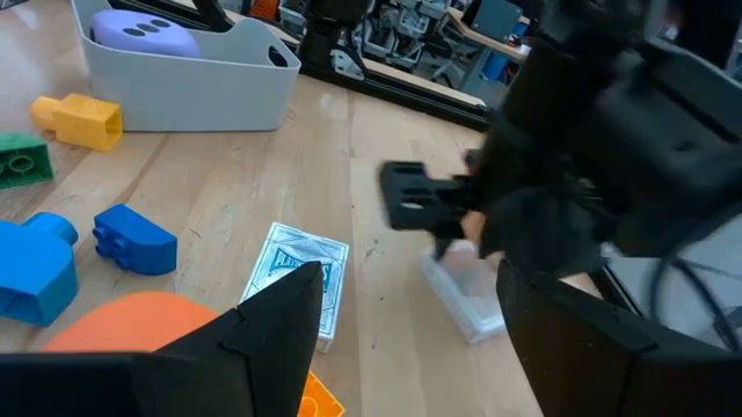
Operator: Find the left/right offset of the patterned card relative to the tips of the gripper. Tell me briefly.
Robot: Best guess: 2.9 inches left.
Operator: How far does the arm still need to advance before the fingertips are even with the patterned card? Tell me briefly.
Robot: Around 6.6 inches forward.
